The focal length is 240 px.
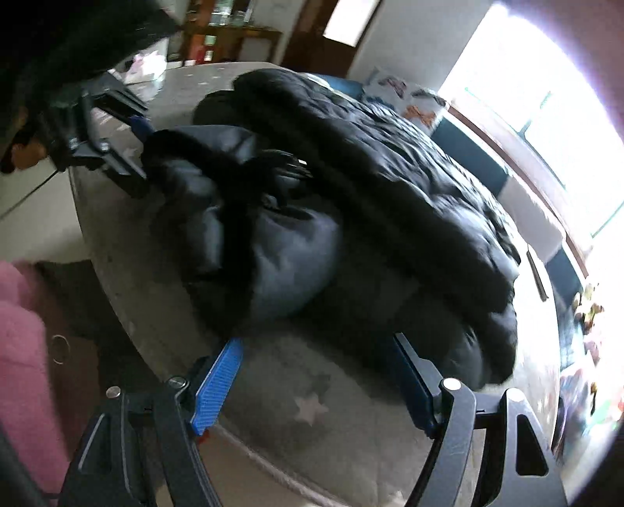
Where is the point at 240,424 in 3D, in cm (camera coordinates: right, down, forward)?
(-4.0, 8.5, 10.7)

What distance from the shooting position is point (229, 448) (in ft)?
0.31

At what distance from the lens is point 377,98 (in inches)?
50.99

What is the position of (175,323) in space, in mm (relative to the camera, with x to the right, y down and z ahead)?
(-84, 33, 125)

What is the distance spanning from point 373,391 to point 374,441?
36 mm

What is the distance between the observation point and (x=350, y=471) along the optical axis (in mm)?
107

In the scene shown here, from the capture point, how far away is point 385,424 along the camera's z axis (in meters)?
0.13

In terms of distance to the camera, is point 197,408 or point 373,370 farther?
point 373,370

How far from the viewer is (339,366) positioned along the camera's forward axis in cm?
14.6

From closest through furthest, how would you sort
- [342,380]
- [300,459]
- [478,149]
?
[300,459]
[342,380]
[478,149]

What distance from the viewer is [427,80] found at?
1193 millimetres

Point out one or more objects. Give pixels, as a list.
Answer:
- jacket [390,187]

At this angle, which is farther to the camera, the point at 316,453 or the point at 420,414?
the point at 316,453

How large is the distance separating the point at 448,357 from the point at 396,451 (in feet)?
0.27

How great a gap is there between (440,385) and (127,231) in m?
0.21

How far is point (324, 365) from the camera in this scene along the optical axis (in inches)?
5.62

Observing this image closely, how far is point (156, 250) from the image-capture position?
14.4cm

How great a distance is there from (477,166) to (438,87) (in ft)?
2.18
